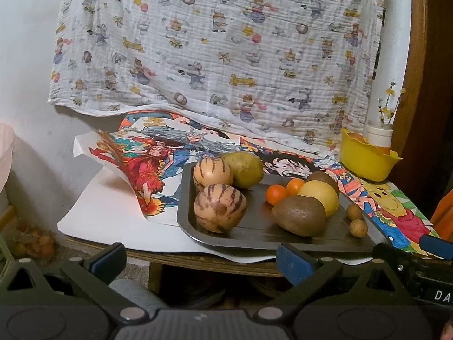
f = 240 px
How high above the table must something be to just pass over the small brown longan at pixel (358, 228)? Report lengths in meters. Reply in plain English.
The top of the small brown longan at pixel (358, 228) is 0.032 m above the table.
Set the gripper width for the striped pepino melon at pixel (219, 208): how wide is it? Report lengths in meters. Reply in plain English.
The physical width of the striped pepino melon at pixel (219, 208) comes out to 0.050 m.
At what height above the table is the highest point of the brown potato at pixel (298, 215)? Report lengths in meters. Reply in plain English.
The top of the brown potato at pixel (298, 215) is 0.050 m above the table.
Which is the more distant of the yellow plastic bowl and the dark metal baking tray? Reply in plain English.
As for the yellow plastic bowl and the dark metal baking tray, the farther away is the yellow plastic bowl.
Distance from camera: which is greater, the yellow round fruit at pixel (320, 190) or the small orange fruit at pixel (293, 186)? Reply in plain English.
Seen from the camera, of the yellow round fruit at pixel (320, 190) and the small orange fruit at pixel (293, 186) the further one is the small orange fruit.
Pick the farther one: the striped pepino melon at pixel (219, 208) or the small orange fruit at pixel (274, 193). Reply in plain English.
From the camera's viewpoint, the farther of the striped pepino melon at pixel (219, 208) and the small orange fruit at pixel (274, 193) is the small orange fruit.
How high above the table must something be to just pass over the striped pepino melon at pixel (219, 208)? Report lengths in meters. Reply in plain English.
The top of the striped pepino melon at pixel (219, 208) is 0.054 m above the table.
